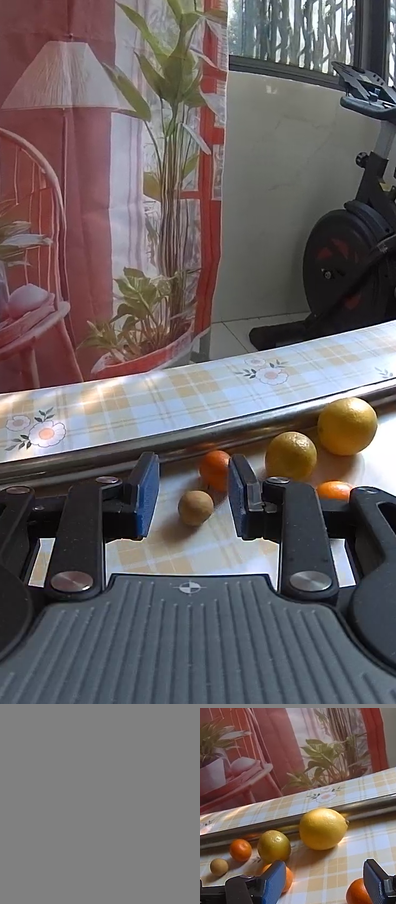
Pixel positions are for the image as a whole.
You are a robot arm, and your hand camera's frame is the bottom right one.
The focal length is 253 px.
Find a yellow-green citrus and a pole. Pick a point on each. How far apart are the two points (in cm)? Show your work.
Yellow-green citrus: at (274, 846), depth: about 32.7 cm
Pole: at (369, 806), depth: about 35.7 cm
Difference in the image plane: about 14.2 cm
Depth difference = 35.7 - 32.7 = 3.0 cm
Distance = sqrt(difference in the image plane^2 + depth difference^2) = sqrt(14.2^2 + 3.0^2) = 14.5 cm
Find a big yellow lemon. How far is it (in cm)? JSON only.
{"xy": [324, 829], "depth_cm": 31.6}
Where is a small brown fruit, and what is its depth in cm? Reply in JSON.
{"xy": [219, 867], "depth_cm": 34.5}
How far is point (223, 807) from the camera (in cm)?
78.3
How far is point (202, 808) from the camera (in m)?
0.752
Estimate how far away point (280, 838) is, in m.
0.334
